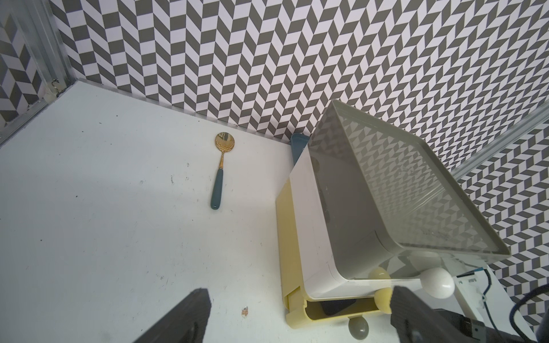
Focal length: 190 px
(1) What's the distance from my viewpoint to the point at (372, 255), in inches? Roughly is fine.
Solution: I'd say 6 inches.
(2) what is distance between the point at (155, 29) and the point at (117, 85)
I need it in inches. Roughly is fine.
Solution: That's roughly 6 inches.
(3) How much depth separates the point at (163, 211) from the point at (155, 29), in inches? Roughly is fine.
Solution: by 2 inches
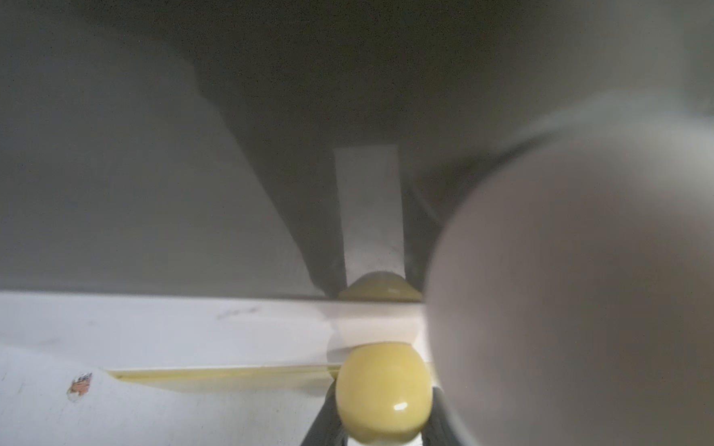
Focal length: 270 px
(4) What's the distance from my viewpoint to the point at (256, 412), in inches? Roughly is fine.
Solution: I'd say 6 inches.
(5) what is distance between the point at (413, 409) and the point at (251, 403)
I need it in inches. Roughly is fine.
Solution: That's roughly 5 inches.
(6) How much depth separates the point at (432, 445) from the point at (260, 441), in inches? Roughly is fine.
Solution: by 4 inches
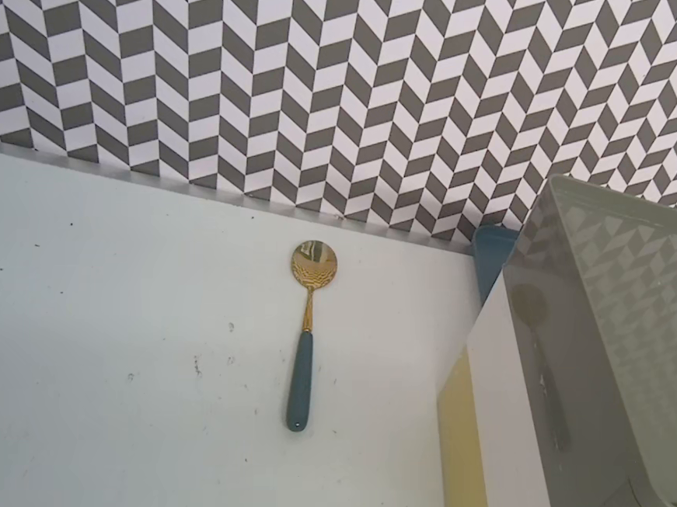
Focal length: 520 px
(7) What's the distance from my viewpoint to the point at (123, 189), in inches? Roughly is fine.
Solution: I'd say 22 inches.
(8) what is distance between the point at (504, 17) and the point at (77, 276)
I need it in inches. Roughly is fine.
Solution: That's roughly 16 inches.
